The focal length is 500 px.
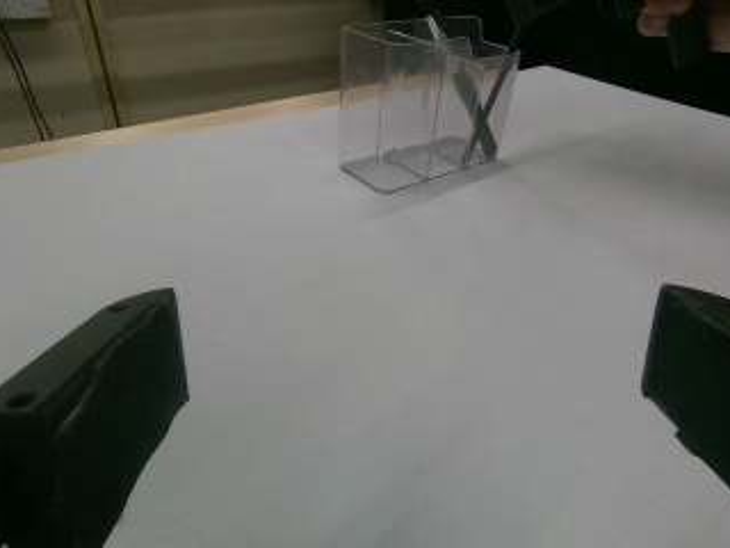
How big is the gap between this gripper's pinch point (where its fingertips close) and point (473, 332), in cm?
13.8

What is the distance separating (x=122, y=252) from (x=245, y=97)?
140.6 cm

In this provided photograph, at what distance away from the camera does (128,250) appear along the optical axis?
280 millimetres

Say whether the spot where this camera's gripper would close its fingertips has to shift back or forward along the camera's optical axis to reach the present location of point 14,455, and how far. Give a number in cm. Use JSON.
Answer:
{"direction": "back", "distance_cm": 5.8}

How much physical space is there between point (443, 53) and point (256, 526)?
284mm

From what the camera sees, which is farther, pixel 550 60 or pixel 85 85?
pixel 85 85

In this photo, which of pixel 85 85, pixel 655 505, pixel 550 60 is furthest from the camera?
pixel 85 85

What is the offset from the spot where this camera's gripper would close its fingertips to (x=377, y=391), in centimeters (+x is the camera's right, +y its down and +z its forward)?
(-0.5, 4.3, 9.6)

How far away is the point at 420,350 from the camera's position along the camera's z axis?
0.229 meters

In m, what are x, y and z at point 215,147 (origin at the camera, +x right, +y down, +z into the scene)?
(-0.122, -0.103, 0.400)

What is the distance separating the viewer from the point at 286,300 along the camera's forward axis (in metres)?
0.253

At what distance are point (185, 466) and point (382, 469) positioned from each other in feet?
0.231

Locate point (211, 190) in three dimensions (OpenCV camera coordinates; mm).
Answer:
(-107, -58, 341)

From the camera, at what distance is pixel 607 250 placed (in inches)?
12.20

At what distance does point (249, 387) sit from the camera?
20.6 cm

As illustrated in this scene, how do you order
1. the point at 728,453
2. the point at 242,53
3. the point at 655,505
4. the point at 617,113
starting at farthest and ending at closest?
the point at 242,53 → the point at 617,113 → the point at 655,505 → the point at 728,453

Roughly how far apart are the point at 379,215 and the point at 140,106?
1.309 meters

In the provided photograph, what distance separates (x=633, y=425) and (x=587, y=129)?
1.214 ft

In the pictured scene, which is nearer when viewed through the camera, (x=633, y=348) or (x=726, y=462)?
(x=726, y=462)

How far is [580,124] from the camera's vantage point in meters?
0.495

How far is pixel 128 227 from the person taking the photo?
29.8 cm

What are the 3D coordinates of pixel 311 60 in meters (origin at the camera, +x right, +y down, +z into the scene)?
(-0.178, -0.706, 1.627)

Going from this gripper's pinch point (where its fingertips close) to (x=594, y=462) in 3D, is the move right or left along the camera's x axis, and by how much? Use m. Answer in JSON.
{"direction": "right", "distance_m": 0.076}

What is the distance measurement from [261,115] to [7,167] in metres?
0.246

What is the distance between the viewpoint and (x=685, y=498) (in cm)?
17.6

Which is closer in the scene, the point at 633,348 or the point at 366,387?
the point at 366,387

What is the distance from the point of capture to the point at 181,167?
1.202ft
